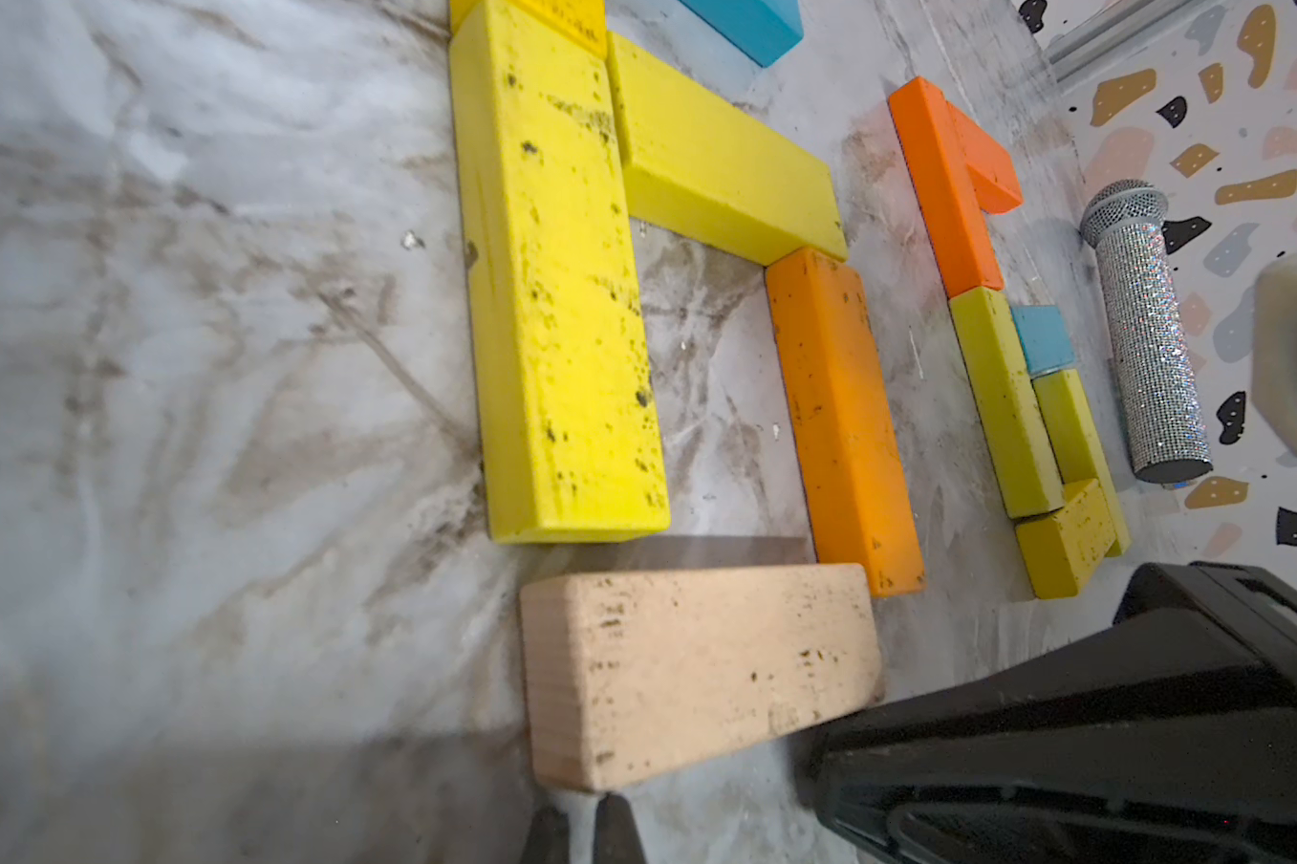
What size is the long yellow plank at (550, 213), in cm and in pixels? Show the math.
True size ≈ 9.0 cm
Edge pixels: (533, 17), (581, 540)
Apparent size = √((581 - 533)² + (540 - 17)²) = 525 px
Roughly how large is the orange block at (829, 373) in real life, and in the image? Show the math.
True size ≈ 8.6 cm
Edge pixels: (802, 248), (879, 596)
Apparent size = √((879 - 802)² + (596 - 248)²) = 356 px
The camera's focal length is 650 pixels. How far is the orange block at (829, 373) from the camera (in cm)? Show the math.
Depth = focal length · true size / apparent size = 650 · 8.6 / 356 = 15.7 cm
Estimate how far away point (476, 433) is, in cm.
10.7
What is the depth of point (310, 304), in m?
0.094
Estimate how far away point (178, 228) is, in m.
0.085
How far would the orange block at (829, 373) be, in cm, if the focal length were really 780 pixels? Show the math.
Depth = focal length · true size / apparent size = 780 · 8.6 / 356 = 18.8 cm
